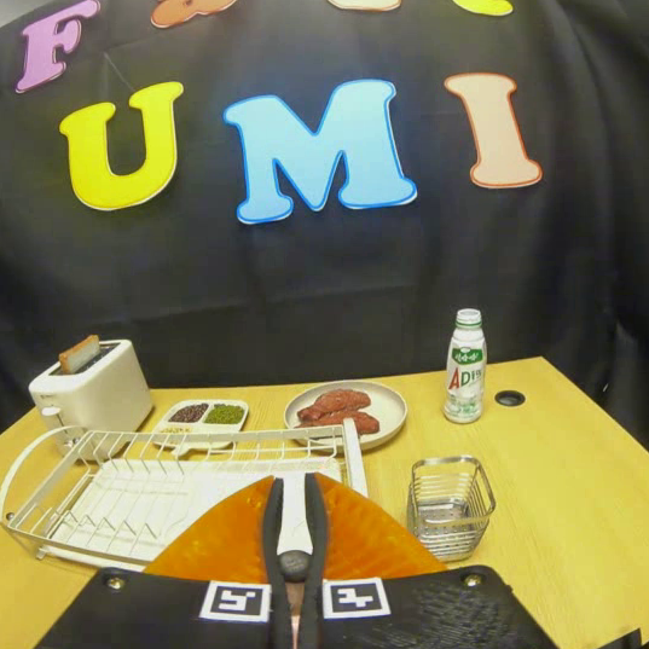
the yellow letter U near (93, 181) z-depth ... 29.2in
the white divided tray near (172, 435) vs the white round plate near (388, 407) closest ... the white divided tray
